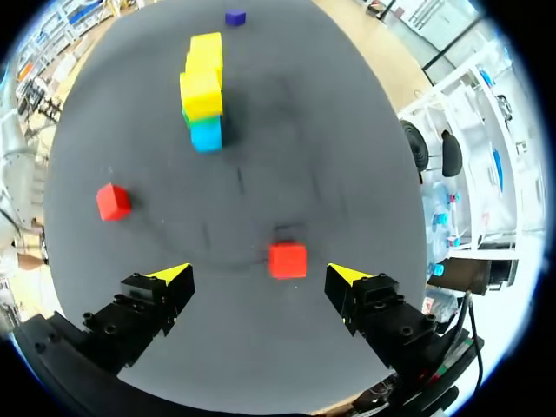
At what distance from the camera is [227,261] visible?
183 mm

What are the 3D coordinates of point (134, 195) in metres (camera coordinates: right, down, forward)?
(-0.157, -0.008, 0.178)

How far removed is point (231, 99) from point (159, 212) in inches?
6.47

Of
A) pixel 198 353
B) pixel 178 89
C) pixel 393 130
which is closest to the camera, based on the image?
pixel 198 353

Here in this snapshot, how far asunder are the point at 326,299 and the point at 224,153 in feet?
0.68

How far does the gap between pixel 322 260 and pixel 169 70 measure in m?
0.35

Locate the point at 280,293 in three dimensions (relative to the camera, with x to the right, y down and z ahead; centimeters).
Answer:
(1.5, 10.0, 18.6)

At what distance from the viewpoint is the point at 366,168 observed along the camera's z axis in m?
0.22

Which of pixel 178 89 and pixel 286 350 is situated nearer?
pixel 286 350

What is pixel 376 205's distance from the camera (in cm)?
21.3

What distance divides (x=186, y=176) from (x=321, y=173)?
6.06 inches

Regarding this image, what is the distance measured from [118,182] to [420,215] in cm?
44.7

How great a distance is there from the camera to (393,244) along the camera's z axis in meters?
0.21

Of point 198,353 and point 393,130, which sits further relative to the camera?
point 393,130

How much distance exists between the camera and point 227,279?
0.18m

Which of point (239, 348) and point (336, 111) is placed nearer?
point (239, 348)

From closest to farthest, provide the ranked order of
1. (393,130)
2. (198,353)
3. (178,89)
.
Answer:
(198,353) < (178,89) < (393,130)

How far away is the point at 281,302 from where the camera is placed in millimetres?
184

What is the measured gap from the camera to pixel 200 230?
7.24 inches

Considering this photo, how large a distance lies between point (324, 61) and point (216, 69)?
23.4 cm

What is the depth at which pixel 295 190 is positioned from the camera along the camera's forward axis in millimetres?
202

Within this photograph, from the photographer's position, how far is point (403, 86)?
4.147ft

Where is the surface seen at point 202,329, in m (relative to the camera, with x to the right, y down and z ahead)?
(-0.075, 0.149, 0.169)
